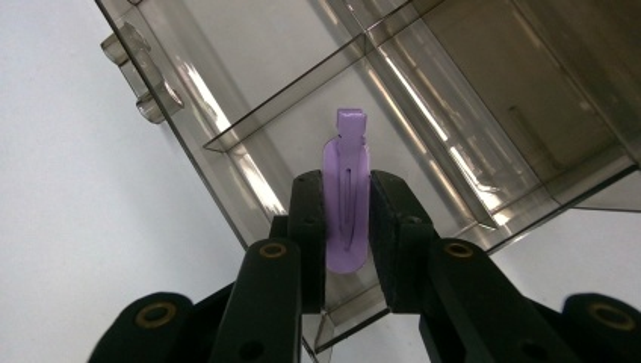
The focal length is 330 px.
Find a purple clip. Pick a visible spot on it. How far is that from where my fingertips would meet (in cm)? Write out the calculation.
Where the fingertips would meet: at (345, 200), depth: about 11.2 cm
Purple clip: at (345, 153), depth: about 9.3 cm
Forward = object depth - fingertip depth = 9.3 - 11.2 = -1.9 cm
Right of the fingertips: about -0.2 cm
Down from the fingertips: about -1.4 cm
Straight-line distance = sqrt(forward^2 + right^2 + down^2) = sqrt((-1.9)^2 + (-0.2)^2 + (-1.4)^2) = 2.4 cm
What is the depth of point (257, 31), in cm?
12.5
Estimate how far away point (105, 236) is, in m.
0.132
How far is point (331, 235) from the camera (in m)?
0.098
